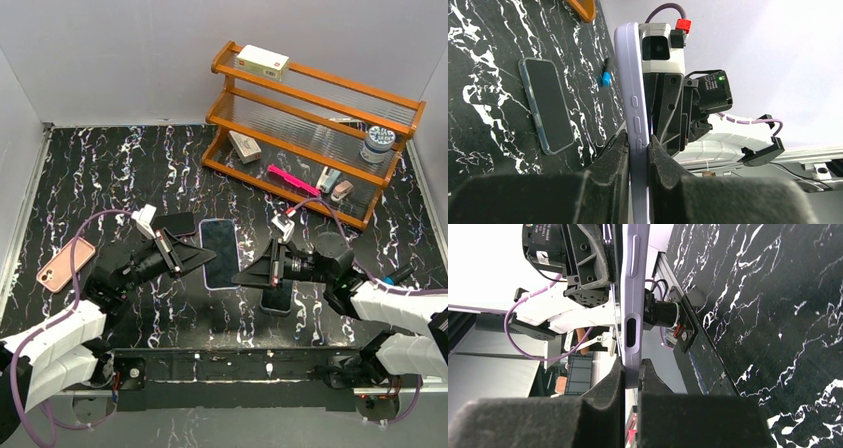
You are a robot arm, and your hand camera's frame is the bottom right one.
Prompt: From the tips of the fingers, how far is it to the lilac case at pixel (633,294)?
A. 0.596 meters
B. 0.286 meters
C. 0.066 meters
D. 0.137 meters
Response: C

